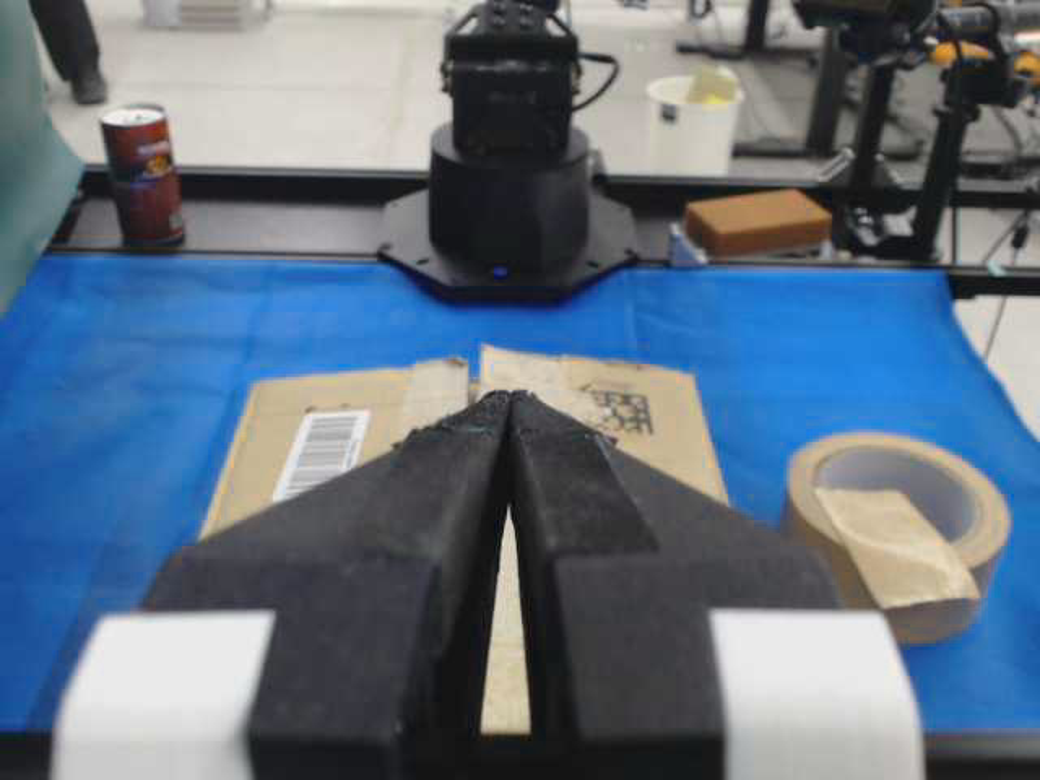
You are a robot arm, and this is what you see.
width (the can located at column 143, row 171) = 5.4cm
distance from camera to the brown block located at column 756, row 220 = 85.1cm
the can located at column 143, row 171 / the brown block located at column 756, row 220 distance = 50.6cm
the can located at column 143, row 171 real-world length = 11.8cm
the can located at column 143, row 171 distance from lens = 84.9cm
